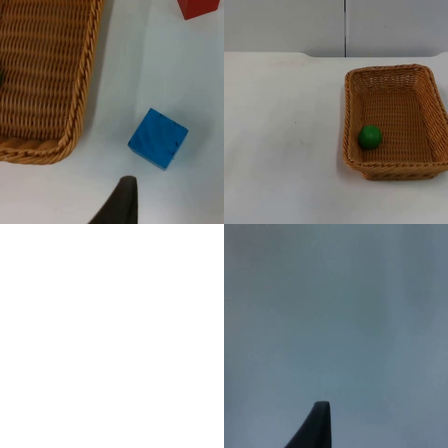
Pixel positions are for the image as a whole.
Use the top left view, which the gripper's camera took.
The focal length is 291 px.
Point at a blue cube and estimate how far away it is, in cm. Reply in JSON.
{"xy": [158, 138], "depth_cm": 31.6}
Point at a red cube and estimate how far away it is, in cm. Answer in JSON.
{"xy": [198, 4], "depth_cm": 37.8}
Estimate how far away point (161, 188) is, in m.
0.35
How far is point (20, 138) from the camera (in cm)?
35.8
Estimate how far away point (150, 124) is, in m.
0.32
